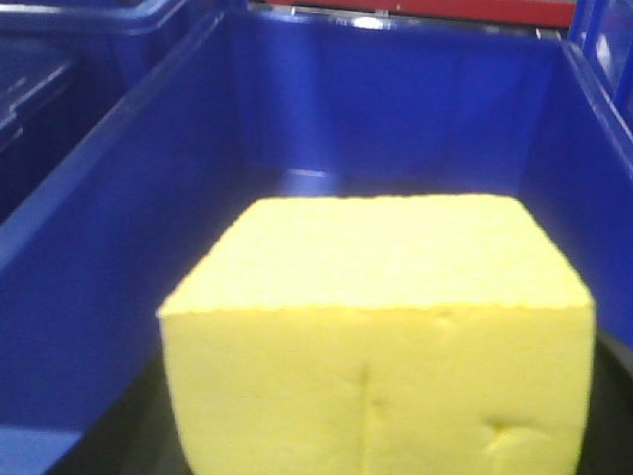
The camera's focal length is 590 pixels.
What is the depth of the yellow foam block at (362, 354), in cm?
7.5
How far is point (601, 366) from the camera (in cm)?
9.4
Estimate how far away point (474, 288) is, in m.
0.08
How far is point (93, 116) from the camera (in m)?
0.50
